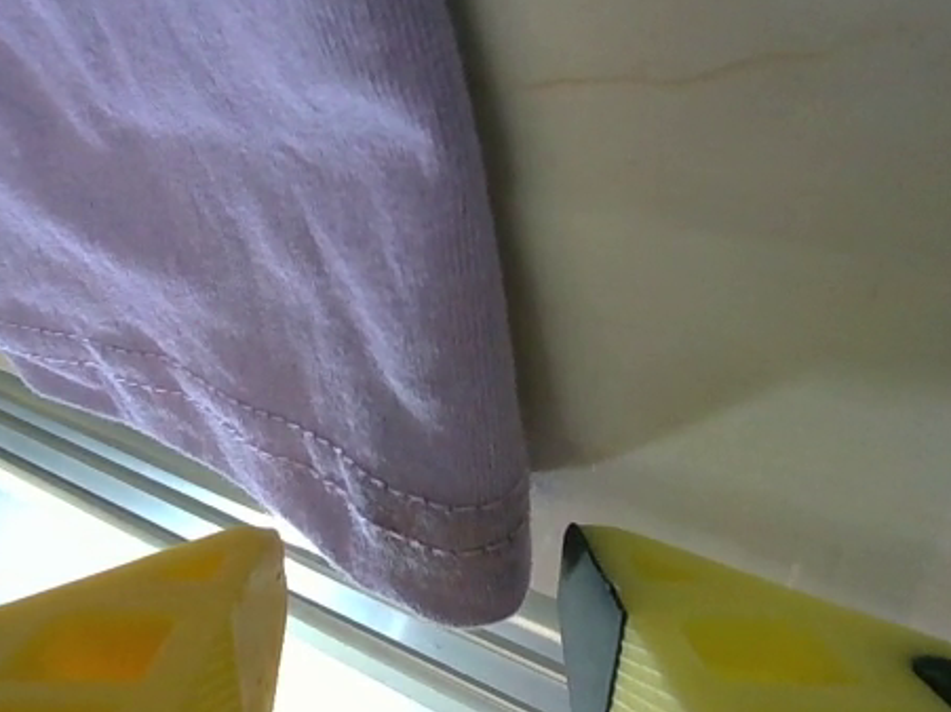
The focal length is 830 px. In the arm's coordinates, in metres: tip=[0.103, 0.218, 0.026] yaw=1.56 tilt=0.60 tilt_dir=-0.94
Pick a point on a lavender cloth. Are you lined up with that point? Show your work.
Lavender cloth: at (108, 95)
Where the gripper would land if lowered vertically: (443, 537)
Gap right in the image ≈ -0.047 m
Gap up in the image ≈ 0.039 m
Image right, in the arm's axes = (cos(yaw), sin(yaw)) = (cos(1.56), sin(1.56)) = (0.011, 1.000)
Image up, in the arm's axes = (-sin(yaw), cos(yaw)) = (-1.000, 0.011)
Move = gap right * image right + gap up * image up = -0.047 * (0.011, 1.000) + 0.039 * (-1.000, 0.011) = (-0.040, -0.047) m
Goal = tip + move = (0.103, 0.218) + (-0.040, -0.047) = (0.063, 0.171) m
Length of the move = sqrt((-0.040)^2 + (-0.047)^2) = 0.062 m
Lined up (within 0.02 m)? 0.062 >= 0.02, so no
